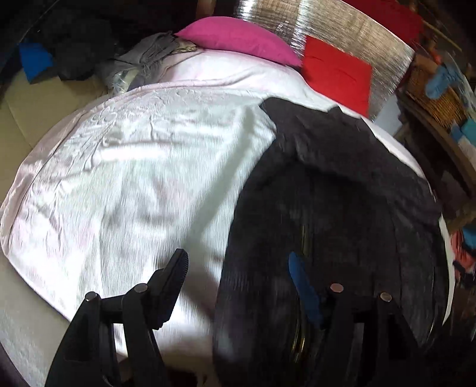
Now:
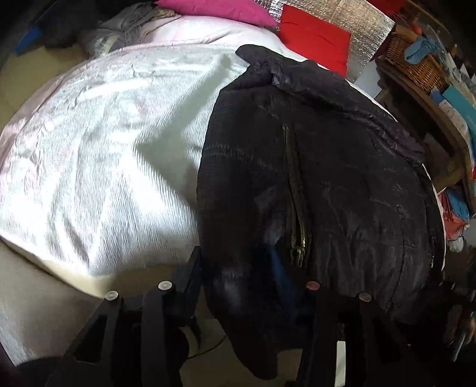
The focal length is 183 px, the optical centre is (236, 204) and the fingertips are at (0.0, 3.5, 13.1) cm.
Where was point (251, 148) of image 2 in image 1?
[268, 271]
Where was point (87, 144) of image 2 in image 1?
[108, 230]
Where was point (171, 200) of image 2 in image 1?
[193, 310]
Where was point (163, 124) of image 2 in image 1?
[182, 226]
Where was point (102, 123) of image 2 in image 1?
[120, 204]
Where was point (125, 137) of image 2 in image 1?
[145, 234]
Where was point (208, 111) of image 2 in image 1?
[229, 209]
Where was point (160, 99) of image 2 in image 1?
[179, 182]
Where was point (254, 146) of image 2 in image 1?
[271, 264]
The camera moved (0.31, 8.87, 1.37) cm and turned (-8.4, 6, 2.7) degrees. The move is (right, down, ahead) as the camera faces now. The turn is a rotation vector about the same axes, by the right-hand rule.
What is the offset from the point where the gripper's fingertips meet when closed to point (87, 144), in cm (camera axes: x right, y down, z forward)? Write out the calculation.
Same point in image 1: (108, 230)
Lens distortion: too large to triangulate
Estimated depth ≈ 16.3 cm
Right of the camera ≈ -18.7 cm
Down from the camera ≈ -7.6 cm
From the fingertips = (right, down, depth) − fingertips = (-18.7, -7.6, 16.3) − (0.0, 3.5, 13.1) = (-18.7, -11.1, 3.2) cm
If I closed now, would that point be between the fingertips? no
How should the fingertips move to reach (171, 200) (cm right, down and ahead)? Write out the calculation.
Same point in image 1: (193, 310)
Lens distortion: too large to triangulate
Estimated depth ≈ 13.6 cm
Right of the camera ≈ -5.0 cm
Down from the camera ≈ -0.3 cm
From the fingertips = (right, down, depth) − fingertips = (-5.0, -0.3, 13.6) − (0.0, 3.5, 13.1) = (-5.0, -3.8, 0.5) cm
If I closed now, would that point be between the fingertips? no
